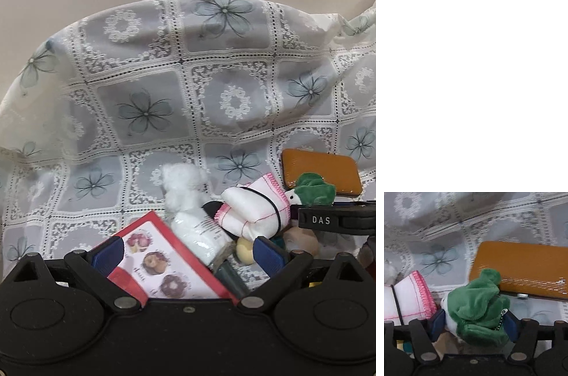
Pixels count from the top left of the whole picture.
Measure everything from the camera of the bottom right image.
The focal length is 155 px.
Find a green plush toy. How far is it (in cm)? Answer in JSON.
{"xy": [479, 304], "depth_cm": 12.3}
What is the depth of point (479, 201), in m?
0.192
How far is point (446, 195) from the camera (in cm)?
18.2
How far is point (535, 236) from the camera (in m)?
0.205
